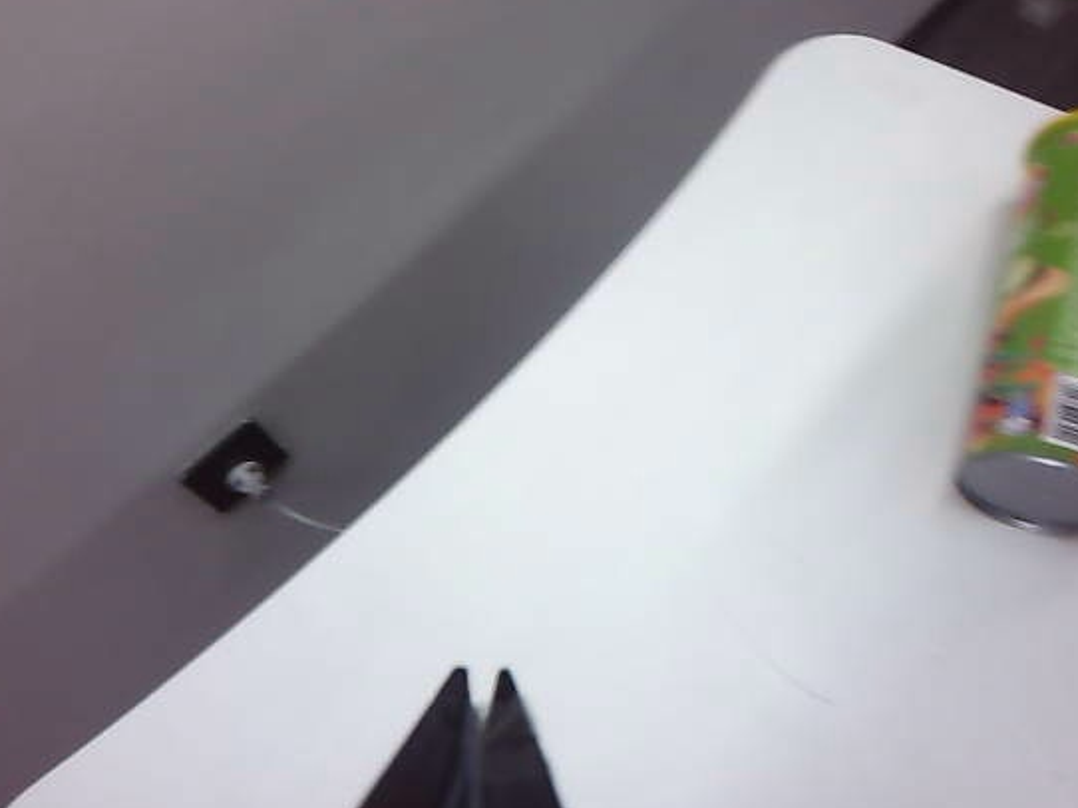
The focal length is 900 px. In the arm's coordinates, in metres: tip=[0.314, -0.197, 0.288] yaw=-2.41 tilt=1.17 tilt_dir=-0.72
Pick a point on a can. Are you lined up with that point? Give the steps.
Can: at (1051, 424)
Where the gripper would land, going straight down: below the picture
Error right in the picture ~ 0.148 m
Error up in the picture ~ 0.181 m
Picture right, in the arm's axes = (cos(yaw), sin(yaw)) = (cos(-2.41), sin(-2.41)) = (-0.744, -0.668)
Picture up, in the arm's axes = (-sin(yaw), cos(yaw)) = (0.668, -0.744)
Move = error right * picture right + error up * picture up = 0.148 * (-0.744, -0.668) + 0.181 * (0.668, -0.744) = (0.011, -0.234) m
New position = tip + move = (0.314, -0.197) + (0.011, -0.234) = (0.325, -0.431) m
Length of the move = sqrt(0.011**2 + (-0.234)**2) = 0.234 m
Lined up (within 0.02 m)? 0.234 >= 0.02, so no
